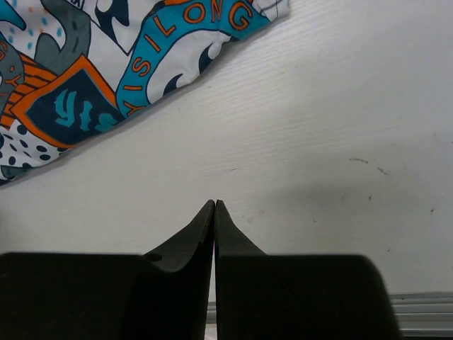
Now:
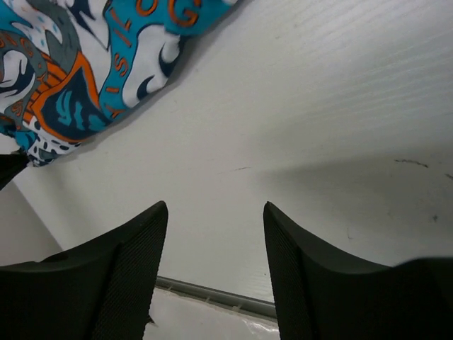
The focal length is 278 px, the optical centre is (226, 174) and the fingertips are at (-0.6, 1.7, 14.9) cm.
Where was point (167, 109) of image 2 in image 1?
[181, 108]
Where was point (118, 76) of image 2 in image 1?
[137, 76]
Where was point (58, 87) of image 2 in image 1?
[48, 88]
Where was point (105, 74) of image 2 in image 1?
[118, 75]
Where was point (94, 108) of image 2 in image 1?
[109, 105]
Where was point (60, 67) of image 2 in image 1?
[47, 70]
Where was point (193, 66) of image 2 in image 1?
[219, 69]
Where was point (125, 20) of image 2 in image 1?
[169, 27]
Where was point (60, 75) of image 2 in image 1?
[47, 77]
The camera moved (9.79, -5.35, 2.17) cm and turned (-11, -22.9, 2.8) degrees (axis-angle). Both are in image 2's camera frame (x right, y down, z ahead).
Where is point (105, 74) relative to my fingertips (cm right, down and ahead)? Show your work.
Same point in image 1: (118, 75)
Lens distortion: small
Corrected for the turn = (118, 75) rotated by (11, 22.9, -2.8) degrees = (224, 23)
Disparity in x = 224 - 105 = 119 px
Pixels from centre = 224 - 226 = -2 px
Depth = (focal length * move right - pixels from centre * move ahead) / disparity = (278 * 9.79 - (-2) * 2.17) / 119 = (2721.62 - (-4.34)) / 119 = 2725.96 / 119 = 22.9 cm
Right of the camera = (x - centre x) * depth / focal length = (105 - 226) * 22.9 / 278 = -10.0 cm
Down from the camera = (y - centre y) * depth / focal length = (74 - 174) * 22.9 / 278 = -8.2 cm
From the fingertips = (right, down, depth) - fingertips = (-10.0, -8.2, 22.9) - (-0.6, 1.7, 14.9) = (-9.4, -9.9, 8.0) cm
Between the fingers? no
